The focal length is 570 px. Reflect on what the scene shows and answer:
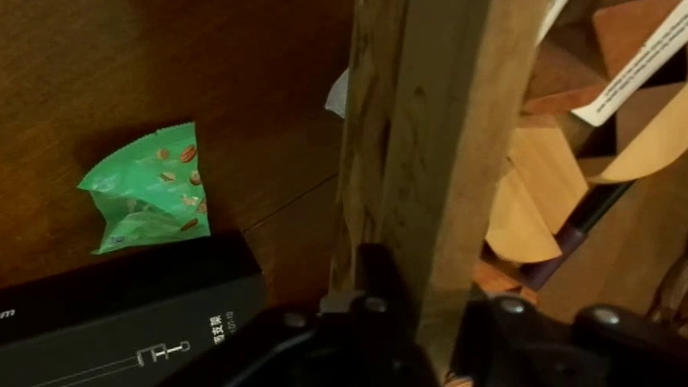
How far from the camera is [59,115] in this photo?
0.352 metres

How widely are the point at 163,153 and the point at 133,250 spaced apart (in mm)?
83

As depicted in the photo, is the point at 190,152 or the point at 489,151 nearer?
the point at 489,151

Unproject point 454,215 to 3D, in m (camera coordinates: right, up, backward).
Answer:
(0.022, -0.004, -0.115)

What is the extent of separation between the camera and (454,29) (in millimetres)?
108

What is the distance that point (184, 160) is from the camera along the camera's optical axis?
0.394 metres

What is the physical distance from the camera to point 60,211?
1.249 feet

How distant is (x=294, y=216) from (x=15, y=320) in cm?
21.7

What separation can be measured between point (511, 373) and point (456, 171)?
3.8cm

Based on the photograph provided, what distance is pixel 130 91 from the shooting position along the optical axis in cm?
36.5

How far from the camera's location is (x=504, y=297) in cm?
13.4

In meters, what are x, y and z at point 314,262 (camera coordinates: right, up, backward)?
(-0.027, -0.061, -0.501)

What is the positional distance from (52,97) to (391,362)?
32.4cm

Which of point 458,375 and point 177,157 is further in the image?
point 177,157

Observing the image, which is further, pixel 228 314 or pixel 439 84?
pixel 228 314

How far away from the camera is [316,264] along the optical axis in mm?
503

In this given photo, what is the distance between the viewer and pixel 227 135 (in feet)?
1.340

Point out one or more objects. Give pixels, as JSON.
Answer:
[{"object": "white printed strip", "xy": [668, 38]}]
